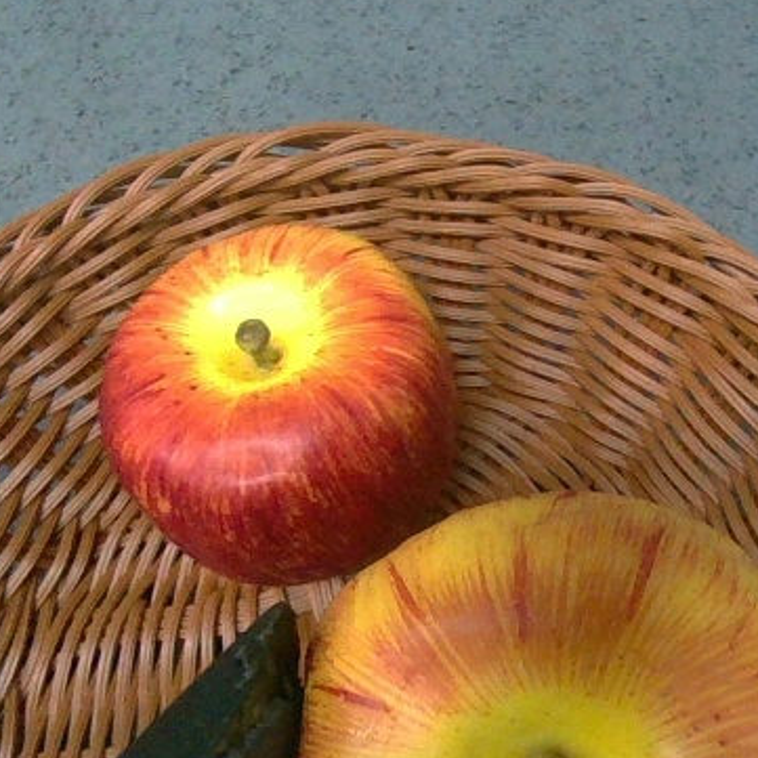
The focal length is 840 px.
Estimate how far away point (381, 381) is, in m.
0.15
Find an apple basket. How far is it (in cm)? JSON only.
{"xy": [5, 622], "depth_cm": 19.5}
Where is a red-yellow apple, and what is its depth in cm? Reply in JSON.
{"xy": [280, 381], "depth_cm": 15.3}
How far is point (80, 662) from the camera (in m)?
0.20
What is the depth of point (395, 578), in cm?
9.0
